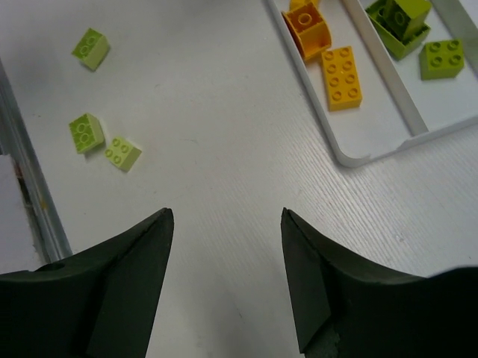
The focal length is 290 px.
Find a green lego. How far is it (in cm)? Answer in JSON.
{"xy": [92, 48], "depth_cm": 40.6}
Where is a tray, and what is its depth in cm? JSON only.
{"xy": [405, 111], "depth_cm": 29.5}
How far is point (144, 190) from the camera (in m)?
0.360
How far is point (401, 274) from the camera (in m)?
0.079
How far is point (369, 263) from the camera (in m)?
0.083
